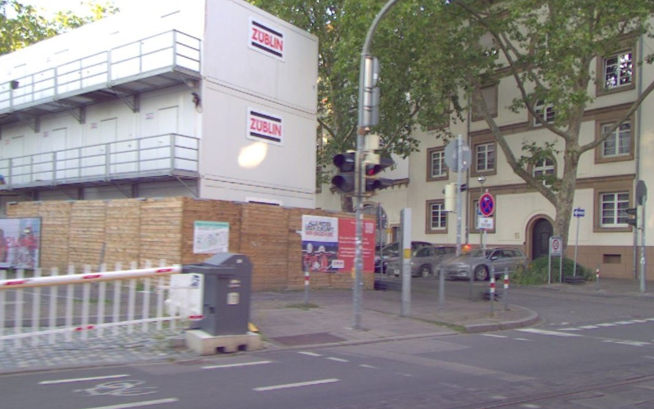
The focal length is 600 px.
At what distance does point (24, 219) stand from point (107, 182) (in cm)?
352

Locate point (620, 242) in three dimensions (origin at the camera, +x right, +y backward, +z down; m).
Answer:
(13.39, -29.80, 1.72)

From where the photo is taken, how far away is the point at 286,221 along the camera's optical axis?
1867 cm

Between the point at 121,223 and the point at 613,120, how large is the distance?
19.8 m

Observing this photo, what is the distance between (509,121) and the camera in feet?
114

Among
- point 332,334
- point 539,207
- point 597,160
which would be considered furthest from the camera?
point 539,207

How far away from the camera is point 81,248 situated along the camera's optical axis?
1852 cm

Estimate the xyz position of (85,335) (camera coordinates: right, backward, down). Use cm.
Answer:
(-372, -880, 194)

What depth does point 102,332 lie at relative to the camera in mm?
9237

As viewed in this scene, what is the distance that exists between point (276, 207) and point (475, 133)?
2127 cm

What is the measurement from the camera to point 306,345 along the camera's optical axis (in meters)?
9.37

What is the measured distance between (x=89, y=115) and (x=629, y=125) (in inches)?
939

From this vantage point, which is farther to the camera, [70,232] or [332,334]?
[70,232]

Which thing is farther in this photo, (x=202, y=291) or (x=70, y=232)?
(x=70, y=232)

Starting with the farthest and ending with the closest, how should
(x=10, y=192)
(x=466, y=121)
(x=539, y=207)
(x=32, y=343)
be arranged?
(x=466, y=121), (x=539, y=207), (x=10, y=192), (x=32, y=343)

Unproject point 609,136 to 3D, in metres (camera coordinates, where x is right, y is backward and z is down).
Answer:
(13.34, -31.18, -3.08)

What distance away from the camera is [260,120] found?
2003cm

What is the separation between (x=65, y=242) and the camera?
62.6ft

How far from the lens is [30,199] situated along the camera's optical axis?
800 inches

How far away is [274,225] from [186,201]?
3.36 meters

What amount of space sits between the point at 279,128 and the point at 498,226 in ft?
60.1

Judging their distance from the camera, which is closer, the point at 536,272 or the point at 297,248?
the point at 297,248

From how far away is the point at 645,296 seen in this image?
786 inches
